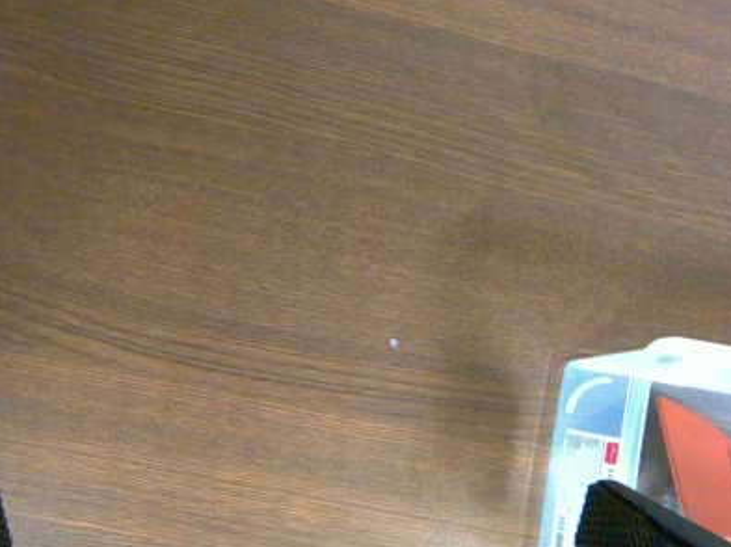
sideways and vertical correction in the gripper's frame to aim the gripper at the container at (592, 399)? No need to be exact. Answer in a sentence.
Go 201 mm to the right and 168 mm down.

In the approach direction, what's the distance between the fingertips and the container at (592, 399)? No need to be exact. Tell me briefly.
270 mm ahead.

